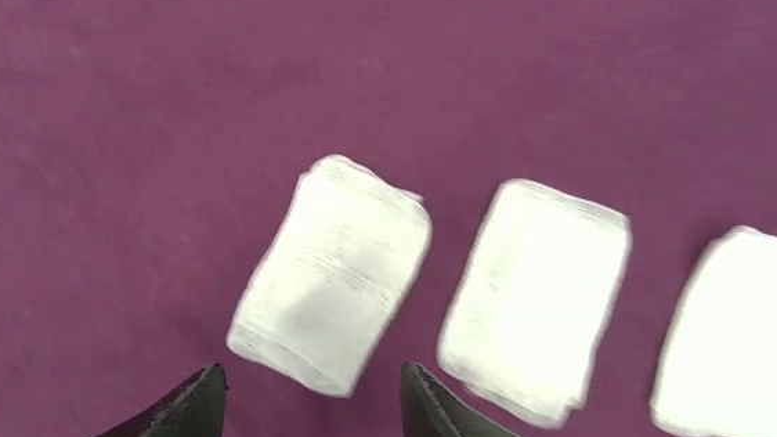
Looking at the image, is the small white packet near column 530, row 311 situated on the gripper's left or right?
right

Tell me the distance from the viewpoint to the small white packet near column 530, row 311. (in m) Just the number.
0.183

